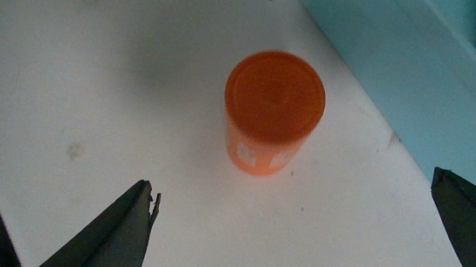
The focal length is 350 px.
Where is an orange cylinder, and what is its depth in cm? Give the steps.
Location: (273, 92)
Endpoints: (226, 113), (322, 113)
Size in the image = 322 - 226 = 96 px
Real size: about 4.3 cm
Distance = focal length * real size / size in the image = 350 * 4.3 / 96 = 15.7 cm
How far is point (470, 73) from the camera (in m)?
0.15
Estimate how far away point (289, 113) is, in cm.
15.6
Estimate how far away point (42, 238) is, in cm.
20.1
